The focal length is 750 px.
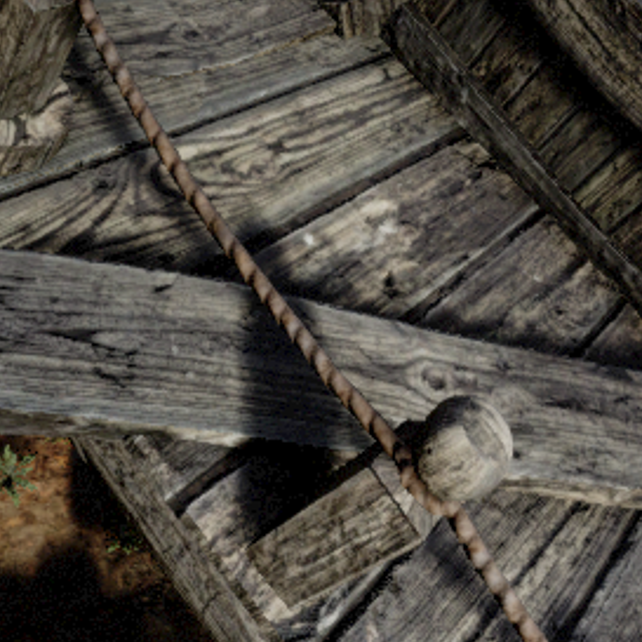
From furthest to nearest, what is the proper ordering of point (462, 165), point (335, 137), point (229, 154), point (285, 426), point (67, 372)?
point (462, 165) > point (335, 137) > point (229, 154) > point (285, 426) > point (67, 372)

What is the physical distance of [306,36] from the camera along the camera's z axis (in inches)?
129

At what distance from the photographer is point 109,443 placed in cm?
210

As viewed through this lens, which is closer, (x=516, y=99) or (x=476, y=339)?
(x=476, y=339)

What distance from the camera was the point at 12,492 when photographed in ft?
13.0

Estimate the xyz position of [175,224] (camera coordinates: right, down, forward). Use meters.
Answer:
(-0.49, -0.32, 2.43)

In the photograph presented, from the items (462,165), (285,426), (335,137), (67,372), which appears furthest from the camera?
(462,165)

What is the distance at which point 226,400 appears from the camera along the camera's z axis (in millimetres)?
2128

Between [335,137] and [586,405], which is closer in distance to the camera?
[586,405]

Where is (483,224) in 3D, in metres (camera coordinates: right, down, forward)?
(0.67, -0.42, 3.29)

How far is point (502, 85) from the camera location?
3479mm

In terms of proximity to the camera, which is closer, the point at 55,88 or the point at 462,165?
the point at 55,88

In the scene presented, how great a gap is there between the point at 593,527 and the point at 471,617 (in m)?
0.66

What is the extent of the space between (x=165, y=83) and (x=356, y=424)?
4.69 feet

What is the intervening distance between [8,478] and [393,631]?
266 cm

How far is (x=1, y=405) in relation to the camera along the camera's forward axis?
5.97 feet

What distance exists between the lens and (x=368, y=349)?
249 cm

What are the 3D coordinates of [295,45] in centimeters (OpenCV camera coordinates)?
(-13, -122, 324)

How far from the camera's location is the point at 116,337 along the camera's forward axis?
2.05 meters

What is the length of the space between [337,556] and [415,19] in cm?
257

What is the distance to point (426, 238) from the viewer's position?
10.0 ft

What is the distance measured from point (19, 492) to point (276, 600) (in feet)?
8.30

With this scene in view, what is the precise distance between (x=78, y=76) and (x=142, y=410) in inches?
48.5
